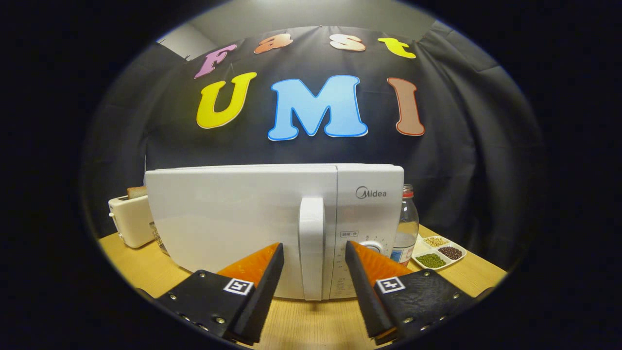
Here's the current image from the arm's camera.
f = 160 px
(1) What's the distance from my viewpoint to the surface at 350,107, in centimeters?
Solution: I'd estimate 48.8 centimeters.
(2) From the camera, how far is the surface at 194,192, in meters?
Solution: Its depth is about 0.155 meters.
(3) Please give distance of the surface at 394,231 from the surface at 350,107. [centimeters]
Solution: Roughly 49.0 centimeters.
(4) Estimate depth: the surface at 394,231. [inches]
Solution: Roughly 6.1 inches from the viewpoint.
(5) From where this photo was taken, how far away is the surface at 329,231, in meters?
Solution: The depth is 0.155 meters.
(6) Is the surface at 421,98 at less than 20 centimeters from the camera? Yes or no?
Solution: No
